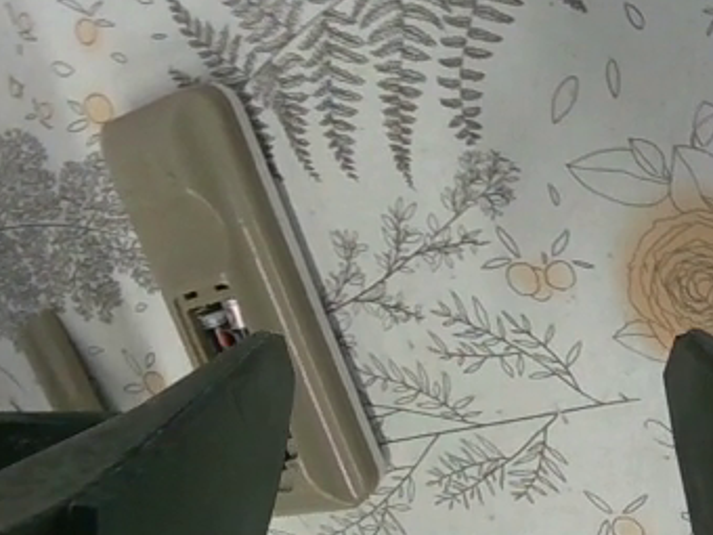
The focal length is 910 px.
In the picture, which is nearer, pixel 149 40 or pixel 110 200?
pixel 149 40

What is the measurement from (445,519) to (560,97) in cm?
13.7

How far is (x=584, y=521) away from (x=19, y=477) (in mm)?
194

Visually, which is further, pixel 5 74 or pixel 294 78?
pixel 5 74

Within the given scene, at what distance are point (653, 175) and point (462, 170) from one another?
0.168ft

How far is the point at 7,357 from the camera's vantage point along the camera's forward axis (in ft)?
1.215

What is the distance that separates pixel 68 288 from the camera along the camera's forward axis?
1.109 ft

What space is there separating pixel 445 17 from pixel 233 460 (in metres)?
0.143

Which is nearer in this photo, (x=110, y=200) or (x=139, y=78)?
(x=139, y=78)

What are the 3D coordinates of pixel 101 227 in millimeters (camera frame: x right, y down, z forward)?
(-84, -14, 318)

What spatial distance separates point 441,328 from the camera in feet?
0.846

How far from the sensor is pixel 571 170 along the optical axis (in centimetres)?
22.1

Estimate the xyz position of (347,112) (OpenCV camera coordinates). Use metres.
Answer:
(-0.002, -0.043, 0.251)

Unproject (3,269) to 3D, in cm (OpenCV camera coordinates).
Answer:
(-12.8, 0.0, 35.3)

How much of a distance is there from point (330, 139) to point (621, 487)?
0.126 meters

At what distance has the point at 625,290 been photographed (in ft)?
0.734

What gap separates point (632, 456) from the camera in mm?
238

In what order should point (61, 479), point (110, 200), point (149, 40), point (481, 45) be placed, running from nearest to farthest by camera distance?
point (61, 479) < point (481, 45) < point (149, 40) < point (110, 200)

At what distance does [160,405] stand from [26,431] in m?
0.197

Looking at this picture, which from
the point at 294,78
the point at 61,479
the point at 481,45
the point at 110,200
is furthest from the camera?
the point at 110,200

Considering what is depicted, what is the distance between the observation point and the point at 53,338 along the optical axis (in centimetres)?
34.7

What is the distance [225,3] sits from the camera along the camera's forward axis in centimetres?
26.1

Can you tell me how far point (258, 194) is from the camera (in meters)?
0.261
